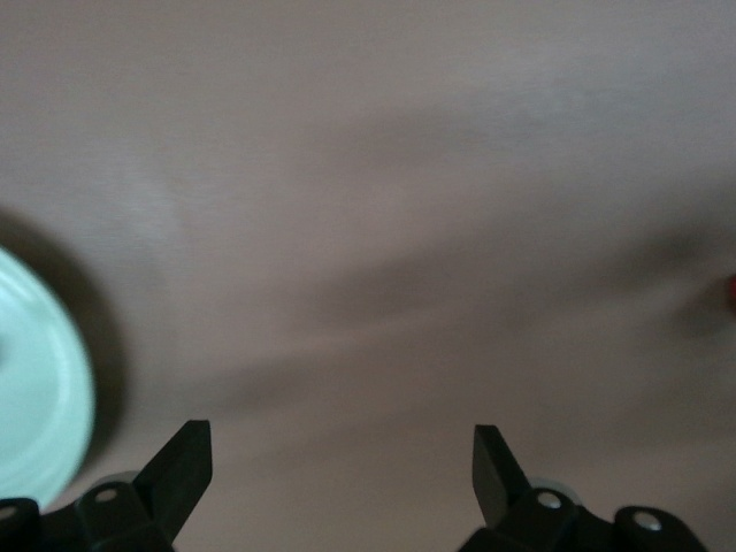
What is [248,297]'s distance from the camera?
10.39 inches

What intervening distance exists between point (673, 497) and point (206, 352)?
35.9 centimetres

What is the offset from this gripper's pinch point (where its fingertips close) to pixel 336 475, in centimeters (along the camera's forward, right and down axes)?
(13.4, -1.3, 6.9)

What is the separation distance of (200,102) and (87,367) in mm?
155

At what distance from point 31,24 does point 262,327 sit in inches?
7.57

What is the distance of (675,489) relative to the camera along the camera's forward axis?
0.337 metres

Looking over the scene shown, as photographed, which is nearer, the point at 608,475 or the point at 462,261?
the point at 462,261

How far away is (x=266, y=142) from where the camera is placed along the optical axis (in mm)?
245

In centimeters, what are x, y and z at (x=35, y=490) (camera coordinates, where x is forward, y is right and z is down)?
(25.8, -19.6, 12.2)

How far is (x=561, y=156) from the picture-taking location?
0.267m

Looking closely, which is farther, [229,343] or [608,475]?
[608,475]

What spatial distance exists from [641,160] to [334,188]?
190 millimetres

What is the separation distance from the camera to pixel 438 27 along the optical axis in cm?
24.2

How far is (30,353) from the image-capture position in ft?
0.814

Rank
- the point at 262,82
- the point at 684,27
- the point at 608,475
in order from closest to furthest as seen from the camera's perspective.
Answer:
the point at 262,82
the point at 684,27
the point at 608,475

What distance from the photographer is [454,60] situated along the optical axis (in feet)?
0.811

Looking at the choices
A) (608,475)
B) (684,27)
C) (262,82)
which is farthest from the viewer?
(608,475)

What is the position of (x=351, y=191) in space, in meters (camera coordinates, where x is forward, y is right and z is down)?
(0.257, -0.012, -0.052)

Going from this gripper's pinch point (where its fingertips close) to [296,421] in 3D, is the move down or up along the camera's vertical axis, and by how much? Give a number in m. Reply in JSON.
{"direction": "down", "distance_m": 0.028}

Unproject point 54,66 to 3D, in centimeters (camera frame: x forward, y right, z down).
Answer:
(22.5, -16.1, -10.9)

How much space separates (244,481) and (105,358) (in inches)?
4.61

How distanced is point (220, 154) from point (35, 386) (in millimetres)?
170

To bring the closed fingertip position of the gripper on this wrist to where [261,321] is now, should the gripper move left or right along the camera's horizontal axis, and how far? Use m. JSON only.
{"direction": "left", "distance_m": 0.056}

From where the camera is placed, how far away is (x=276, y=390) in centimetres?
27.9

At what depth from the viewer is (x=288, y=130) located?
0.245m

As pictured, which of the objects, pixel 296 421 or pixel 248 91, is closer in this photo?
pixel 248 91

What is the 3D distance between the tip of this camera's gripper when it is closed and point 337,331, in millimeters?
116
